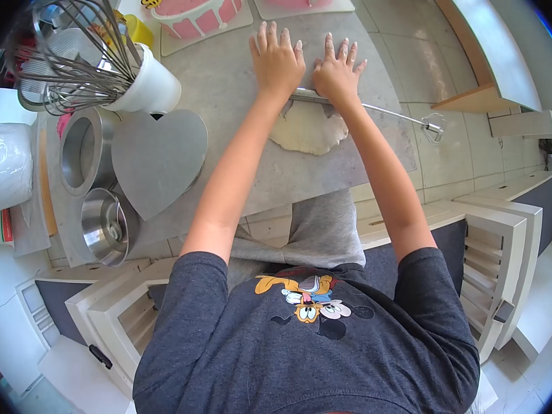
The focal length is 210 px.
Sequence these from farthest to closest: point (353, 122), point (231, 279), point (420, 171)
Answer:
point (420, 171) → point (231, 279) → point (353, 122)

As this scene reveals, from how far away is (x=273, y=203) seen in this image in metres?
0.367

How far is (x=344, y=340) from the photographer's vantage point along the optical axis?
0.176 metres

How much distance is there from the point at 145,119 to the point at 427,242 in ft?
1.445

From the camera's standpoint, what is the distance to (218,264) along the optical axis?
0.224 metres

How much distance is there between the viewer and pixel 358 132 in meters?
0.271

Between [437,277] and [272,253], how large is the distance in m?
0.325

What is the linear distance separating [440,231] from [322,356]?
0.615 m

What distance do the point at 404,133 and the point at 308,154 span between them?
19.6 cm

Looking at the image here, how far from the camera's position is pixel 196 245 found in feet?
0.734

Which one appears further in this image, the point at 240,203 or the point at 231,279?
the point at 231,279

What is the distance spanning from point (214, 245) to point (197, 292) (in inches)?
2.35

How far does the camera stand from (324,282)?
12.26 inches

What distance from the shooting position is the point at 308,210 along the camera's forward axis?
0.417 meters

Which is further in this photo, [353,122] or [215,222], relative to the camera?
[353,122]

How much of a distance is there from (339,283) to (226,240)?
17.6cm

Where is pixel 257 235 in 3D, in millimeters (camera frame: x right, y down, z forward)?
(-76, 117, 858)

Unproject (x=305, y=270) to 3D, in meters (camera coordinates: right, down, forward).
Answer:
(0.053, 0.116, 0.370)

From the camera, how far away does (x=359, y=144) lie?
283mm

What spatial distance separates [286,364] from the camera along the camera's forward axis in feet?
0.488

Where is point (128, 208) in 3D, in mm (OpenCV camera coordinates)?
(-263, 0, 311)

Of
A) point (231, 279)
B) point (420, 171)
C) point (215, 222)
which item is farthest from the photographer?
point (420, 171)

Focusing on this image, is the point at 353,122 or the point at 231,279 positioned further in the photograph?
the point at 231,279
